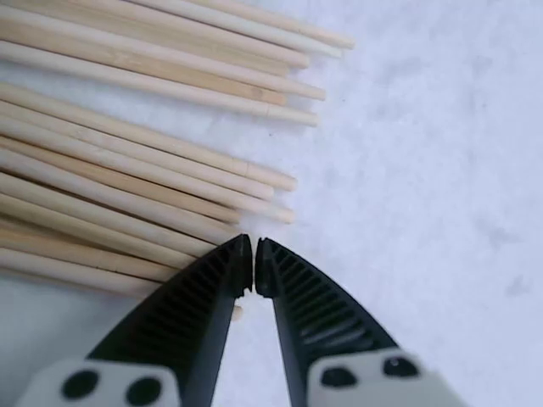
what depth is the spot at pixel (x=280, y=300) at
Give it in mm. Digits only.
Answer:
107
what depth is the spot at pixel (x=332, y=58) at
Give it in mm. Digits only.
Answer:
177
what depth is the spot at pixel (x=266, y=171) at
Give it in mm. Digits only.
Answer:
161
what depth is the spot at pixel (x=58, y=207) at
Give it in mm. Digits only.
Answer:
140
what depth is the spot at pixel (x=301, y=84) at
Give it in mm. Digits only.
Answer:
165
